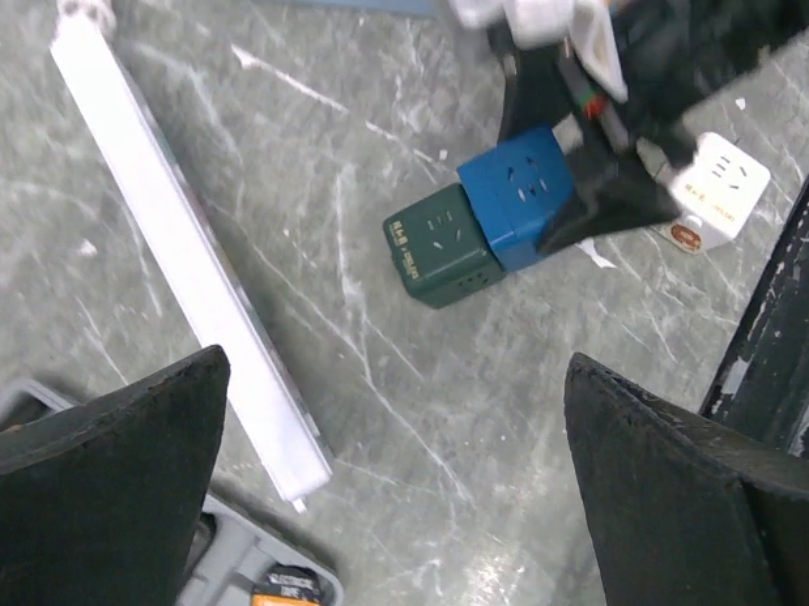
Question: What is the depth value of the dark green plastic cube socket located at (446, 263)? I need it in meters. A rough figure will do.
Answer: 0.33 m

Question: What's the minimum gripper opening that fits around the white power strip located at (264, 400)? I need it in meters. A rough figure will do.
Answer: 0.03 m

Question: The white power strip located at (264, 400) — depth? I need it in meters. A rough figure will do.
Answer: 0.31 m

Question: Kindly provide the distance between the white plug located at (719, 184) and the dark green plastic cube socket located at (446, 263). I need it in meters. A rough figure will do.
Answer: 0.19 m

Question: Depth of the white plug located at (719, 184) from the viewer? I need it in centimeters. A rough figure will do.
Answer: 37 cm

